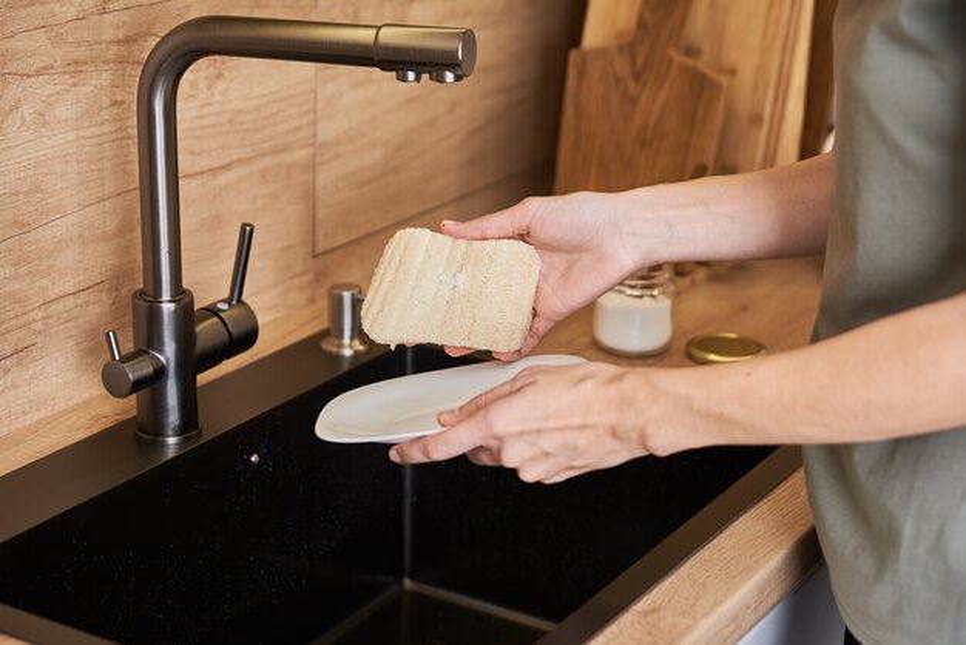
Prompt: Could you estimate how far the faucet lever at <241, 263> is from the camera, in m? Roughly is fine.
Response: 1.80 metres.

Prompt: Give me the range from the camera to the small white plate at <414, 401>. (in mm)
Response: 1724 millimetres.

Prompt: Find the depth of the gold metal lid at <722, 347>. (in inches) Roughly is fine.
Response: 80 inches.

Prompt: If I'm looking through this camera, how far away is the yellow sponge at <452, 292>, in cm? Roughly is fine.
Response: 173 centimetres.

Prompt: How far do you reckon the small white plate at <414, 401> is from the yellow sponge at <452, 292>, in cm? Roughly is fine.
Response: 9 centimetres.

